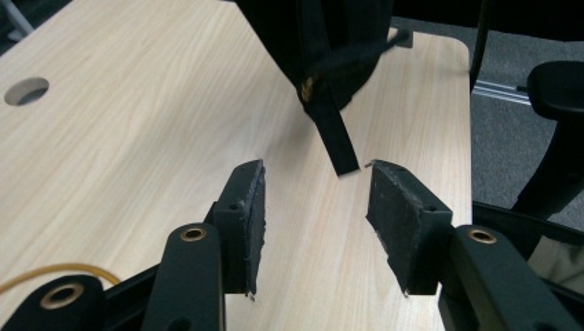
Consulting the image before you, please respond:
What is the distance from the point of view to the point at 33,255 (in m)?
0.255

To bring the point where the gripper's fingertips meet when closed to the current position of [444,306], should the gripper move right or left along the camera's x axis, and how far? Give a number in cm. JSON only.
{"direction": "right", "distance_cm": 2.7}

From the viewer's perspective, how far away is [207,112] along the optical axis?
34.2 centimetres

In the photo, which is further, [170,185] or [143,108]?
[143,108]

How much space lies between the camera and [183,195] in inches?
11.23

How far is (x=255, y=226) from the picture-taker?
0.083m

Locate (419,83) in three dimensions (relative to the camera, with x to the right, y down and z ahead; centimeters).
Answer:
(15.6, -10.1, 36.5)

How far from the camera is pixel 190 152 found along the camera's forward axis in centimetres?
31.2

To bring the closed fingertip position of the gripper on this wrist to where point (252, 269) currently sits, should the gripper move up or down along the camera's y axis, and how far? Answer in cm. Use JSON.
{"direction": "down", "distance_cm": 2.0}

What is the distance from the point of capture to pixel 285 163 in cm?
30.5

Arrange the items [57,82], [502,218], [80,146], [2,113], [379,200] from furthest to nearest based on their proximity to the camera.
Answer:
[502,218]
[57,82]
[2,113]
[80,146]
[379,200]

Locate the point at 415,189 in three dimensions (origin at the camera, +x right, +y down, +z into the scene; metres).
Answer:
(0.034, 0.007, 0.082)

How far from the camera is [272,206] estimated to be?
0.916ft

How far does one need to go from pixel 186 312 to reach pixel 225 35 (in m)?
0.433

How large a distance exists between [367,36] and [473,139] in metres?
1.187

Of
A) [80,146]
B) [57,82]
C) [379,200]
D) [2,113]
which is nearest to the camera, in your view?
[379,200]

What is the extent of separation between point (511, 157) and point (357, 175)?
1.115m

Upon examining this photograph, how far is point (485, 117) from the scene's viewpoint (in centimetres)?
121.8

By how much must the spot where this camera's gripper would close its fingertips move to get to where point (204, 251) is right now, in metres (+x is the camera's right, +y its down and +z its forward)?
(-0.028, 0.011, -0.051)

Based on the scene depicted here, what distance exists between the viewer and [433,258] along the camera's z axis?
0.248 feet

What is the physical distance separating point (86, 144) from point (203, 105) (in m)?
0.130

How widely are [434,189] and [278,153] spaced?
0.515 feet

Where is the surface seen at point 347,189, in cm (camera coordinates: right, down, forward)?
(5.3, 2.3, 28.8)

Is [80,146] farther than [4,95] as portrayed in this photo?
No

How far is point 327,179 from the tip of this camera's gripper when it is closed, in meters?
0.182

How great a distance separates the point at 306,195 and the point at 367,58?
0.143 metres

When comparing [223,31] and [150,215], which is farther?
[223,31]
